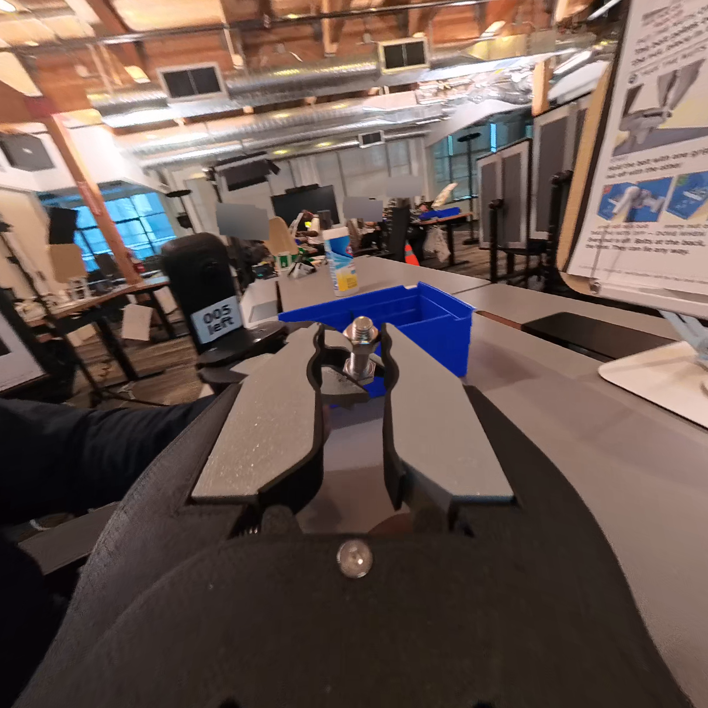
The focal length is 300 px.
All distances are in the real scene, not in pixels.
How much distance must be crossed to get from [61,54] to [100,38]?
977 millimetres

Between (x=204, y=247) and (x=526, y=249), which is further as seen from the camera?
(x=526, y=249)

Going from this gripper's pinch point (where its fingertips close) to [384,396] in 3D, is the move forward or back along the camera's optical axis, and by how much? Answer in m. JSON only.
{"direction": "forward", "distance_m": 0.274}

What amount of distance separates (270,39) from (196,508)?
5.581 metres

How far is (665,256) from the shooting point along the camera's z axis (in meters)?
0.260

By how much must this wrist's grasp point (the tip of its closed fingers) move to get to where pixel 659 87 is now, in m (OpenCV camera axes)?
(0.262, -0.213, 0.102)

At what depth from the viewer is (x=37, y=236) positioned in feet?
14.106

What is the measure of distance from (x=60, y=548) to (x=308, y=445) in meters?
0.609

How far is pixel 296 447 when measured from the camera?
0.241ft

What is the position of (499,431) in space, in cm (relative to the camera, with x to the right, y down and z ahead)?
(3.8, 2.0, 7.8)

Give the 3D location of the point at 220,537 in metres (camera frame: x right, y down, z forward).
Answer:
(-0.025, 0.034, 0.056)

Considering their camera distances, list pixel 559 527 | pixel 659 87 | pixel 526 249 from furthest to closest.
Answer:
pixel 526 249 > pixel 659 87 > pixel 559 527

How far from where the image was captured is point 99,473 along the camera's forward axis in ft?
1.056

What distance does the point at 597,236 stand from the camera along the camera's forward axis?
0.318 m

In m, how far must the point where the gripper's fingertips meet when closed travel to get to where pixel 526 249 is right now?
1.057

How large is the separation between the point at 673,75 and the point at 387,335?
1.164 feet

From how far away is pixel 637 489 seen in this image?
0.236 metres

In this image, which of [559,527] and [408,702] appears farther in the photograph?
[559,527]

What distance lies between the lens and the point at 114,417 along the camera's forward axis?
34.8cm

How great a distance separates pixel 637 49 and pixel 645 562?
0.418 m

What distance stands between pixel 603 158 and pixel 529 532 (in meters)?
0.407

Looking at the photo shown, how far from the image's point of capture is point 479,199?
3.699 ft

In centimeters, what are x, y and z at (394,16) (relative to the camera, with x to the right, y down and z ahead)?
(53.6, -444.4, 391.0)

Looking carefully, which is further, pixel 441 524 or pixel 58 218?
pixel 58 218

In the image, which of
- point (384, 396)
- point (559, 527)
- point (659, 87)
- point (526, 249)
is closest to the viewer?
point (559, 527)

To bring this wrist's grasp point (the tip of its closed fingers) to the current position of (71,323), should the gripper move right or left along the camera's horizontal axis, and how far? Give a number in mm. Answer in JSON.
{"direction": "left", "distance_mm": 1772}

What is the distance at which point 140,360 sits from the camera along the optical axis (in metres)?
3.383
